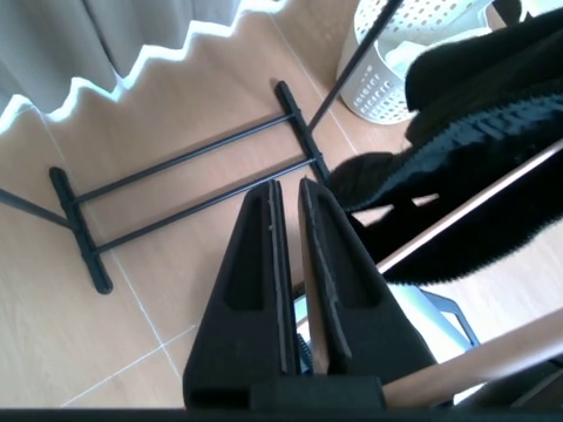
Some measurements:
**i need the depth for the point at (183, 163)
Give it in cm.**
128.1 centimeters

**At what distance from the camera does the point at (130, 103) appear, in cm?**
130.5 centimeters

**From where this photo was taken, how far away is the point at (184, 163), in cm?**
128.1 centimeters

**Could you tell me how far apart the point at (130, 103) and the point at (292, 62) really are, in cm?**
60.6 centimeters

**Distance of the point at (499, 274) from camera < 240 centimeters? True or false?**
true

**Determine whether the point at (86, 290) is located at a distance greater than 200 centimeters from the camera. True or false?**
false

